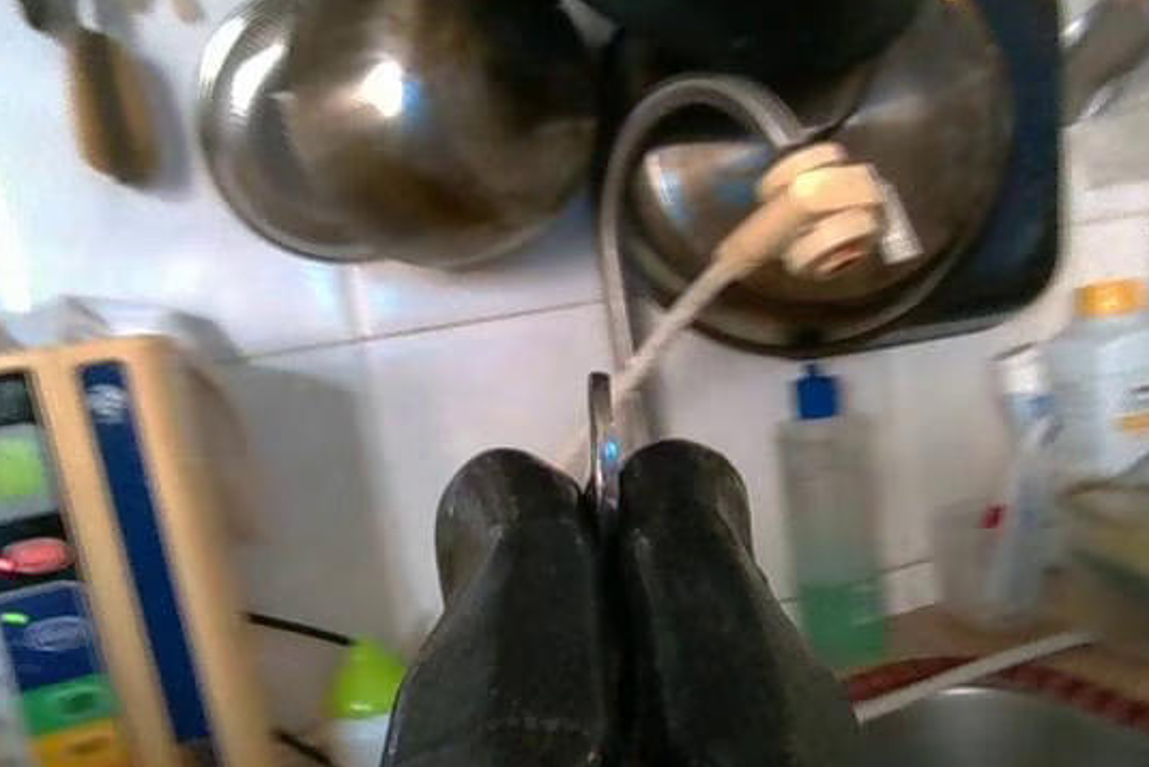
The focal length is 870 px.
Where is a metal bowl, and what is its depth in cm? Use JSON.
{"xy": [439, 104], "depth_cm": 41.5}
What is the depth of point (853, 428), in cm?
60.2
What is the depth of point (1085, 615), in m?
0.564
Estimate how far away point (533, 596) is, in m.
0.071
